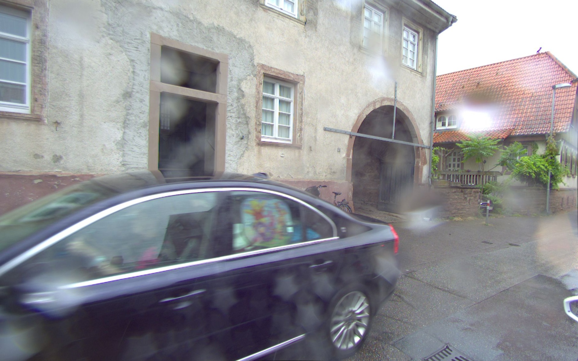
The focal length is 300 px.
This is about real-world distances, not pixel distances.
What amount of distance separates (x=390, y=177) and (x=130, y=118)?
9.46m

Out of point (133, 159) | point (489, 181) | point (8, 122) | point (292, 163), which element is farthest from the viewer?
point (489, 181)

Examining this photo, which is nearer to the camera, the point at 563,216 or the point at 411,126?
the point at 411,126

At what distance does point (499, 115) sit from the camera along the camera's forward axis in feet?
61.0

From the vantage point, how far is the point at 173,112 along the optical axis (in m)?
7.30

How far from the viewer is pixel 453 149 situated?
20029 millimetres

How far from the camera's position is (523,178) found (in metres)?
15.4

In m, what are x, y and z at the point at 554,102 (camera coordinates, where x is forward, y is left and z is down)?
(16.99, -15.12, -4.42)

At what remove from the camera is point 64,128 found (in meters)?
4.57

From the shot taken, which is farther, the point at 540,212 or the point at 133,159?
the point at 540,212

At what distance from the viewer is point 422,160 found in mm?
11051

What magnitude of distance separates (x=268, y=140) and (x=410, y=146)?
6516 mm

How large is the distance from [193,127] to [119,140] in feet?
8.73

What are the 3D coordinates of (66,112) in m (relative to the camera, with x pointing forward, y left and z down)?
(4.58, 3.47, -1.04)

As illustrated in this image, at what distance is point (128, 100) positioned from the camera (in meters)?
5.07

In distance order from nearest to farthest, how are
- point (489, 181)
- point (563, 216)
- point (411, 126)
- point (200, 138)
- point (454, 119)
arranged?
1. point (200, 138)
2. point (411, 126)
3. point (563, 216)
4. point (489, 181)
5. point (454, 119)

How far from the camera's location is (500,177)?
17.9 m

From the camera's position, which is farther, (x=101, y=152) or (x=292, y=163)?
(x=292, y=163)

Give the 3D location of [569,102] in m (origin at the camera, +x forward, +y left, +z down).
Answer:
(18.53, -17.37, -4.82)

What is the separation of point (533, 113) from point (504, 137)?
206 cm

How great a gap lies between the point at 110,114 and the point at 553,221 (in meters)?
15.7

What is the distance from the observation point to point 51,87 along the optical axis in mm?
4439

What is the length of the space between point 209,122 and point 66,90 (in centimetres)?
327
